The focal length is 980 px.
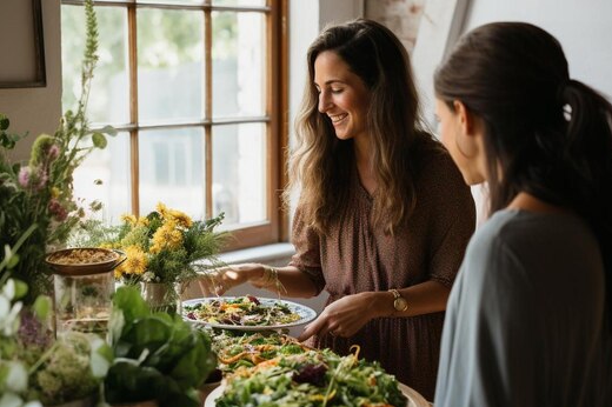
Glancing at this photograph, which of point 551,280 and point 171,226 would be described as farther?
point 171,226

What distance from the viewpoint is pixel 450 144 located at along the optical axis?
169 centimetres

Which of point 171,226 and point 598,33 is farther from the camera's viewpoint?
point 598,33

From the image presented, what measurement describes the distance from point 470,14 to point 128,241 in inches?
93.8

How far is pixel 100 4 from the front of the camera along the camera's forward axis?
12.0 feet

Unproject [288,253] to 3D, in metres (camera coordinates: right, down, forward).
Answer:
(-0.07, 0.22, 4.29)

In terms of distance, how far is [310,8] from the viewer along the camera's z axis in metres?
4.21

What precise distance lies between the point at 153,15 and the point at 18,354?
8.35 feet

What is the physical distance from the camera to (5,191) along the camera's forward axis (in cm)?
183

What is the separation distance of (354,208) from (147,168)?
1340 mm

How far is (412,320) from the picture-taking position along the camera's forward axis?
2.77 meters

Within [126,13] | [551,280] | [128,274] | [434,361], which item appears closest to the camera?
[551,280]

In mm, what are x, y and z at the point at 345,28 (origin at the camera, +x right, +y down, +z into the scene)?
(111, -494, 2776)

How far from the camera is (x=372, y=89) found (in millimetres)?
2764

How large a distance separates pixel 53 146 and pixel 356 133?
120cm

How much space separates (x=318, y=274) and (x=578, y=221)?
1.53 meters

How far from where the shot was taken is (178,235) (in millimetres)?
2376

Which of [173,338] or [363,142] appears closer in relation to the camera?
[173,338]

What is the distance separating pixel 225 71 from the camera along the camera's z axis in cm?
416

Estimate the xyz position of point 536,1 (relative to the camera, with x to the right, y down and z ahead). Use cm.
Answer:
(95, -83, 403)

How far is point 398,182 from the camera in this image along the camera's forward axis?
271 cm

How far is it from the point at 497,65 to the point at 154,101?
254cm

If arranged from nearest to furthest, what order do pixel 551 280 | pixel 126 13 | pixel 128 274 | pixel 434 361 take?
pixel 551 280 → pixel 128 274 → pixel 434 361 → pixel 126 13
